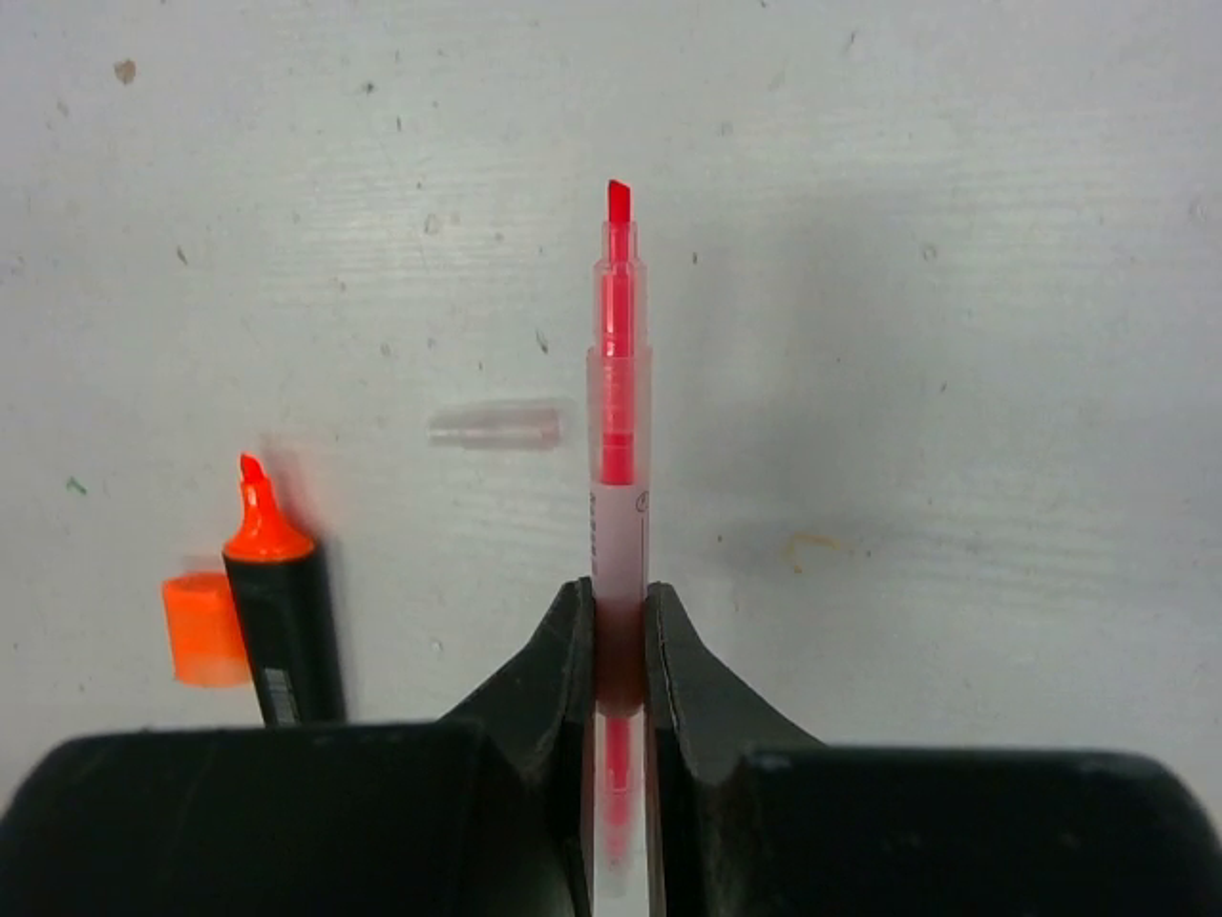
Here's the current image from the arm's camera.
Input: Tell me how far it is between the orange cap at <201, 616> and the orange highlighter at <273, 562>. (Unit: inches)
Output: 1.5
